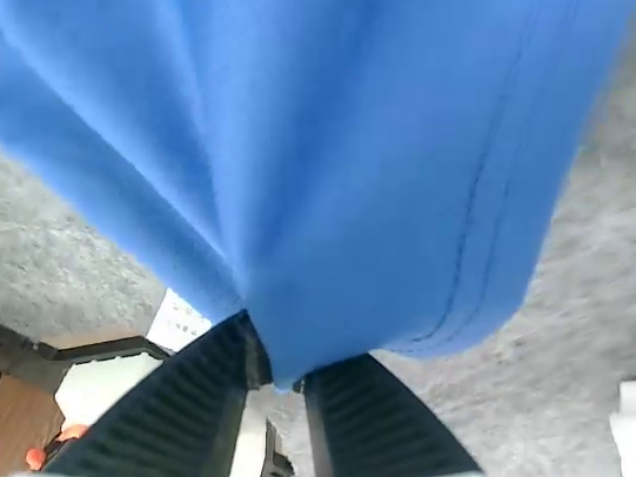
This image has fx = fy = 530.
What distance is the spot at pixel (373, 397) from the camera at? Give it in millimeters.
roughly 102 millimeters
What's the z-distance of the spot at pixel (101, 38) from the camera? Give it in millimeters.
roughly 128 millimeters
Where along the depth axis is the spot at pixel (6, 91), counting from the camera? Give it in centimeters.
roughly 13.9 centimeters
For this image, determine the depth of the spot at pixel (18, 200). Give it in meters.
roughly 0.186 meters
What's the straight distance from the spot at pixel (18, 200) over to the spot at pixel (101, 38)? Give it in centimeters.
roughly 8.6 centimeters
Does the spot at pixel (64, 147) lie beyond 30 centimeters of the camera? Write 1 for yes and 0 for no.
0
